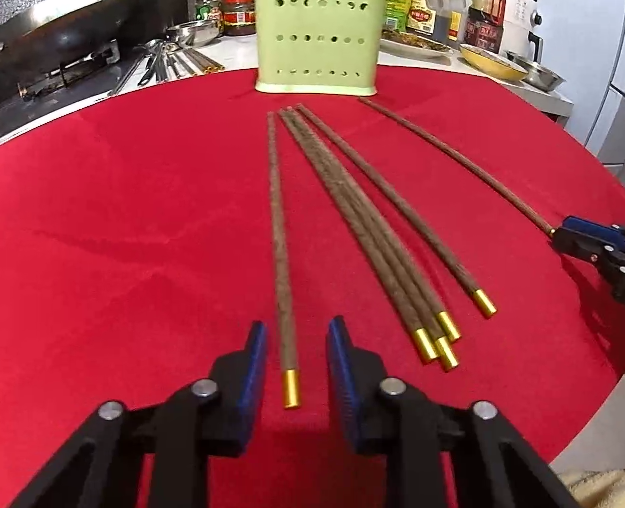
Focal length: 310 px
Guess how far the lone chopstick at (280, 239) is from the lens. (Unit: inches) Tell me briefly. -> About 6.7 inches.
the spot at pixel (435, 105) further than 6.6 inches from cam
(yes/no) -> Yes.
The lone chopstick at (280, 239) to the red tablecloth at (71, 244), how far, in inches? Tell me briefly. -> Looks like 5.5 inches.
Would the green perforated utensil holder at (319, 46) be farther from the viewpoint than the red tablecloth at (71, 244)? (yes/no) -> Yes.
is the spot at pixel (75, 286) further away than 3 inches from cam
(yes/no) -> Yes.
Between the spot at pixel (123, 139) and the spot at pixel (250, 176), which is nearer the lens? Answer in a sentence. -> The spot at pixel (250, 176) is nearer the lens.
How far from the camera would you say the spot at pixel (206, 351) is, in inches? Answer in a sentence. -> It's roughly 4.9 inches from the lens.
